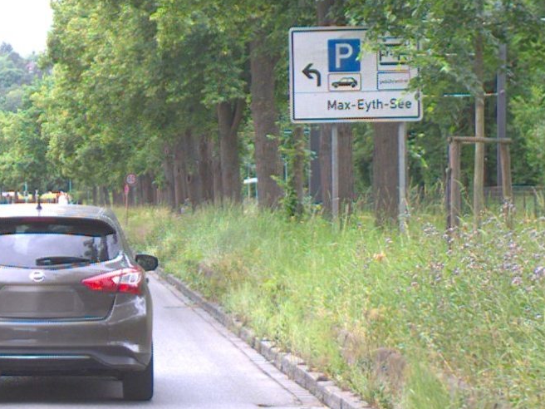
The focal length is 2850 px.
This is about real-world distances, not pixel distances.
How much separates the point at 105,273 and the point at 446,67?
11292 mm

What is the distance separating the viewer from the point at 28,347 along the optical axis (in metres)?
20.5

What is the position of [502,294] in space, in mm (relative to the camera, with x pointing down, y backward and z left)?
(568, -18138, -1448)

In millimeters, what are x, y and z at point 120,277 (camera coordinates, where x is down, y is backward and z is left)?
(530, -20753, 1102)

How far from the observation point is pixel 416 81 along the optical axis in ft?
123

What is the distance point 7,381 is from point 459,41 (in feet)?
39.7

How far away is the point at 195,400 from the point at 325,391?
1.50 m

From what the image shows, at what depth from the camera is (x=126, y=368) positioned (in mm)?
20704

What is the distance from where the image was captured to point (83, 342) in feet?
67.5

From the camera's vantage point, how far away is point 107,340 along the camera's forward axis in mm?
20606

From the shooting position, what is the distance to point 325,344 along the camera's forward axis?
25010 mm

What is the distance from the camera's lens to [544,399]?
1511 centimetres

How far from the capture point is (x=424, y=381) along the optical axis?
1823 centimetres

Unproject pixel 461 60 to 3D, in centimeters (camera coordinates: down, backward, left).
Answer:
(-155, -3098, -204)

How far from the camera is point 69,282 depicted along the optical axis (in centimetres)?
2074

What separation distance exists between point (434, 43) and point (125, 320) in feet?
57.2
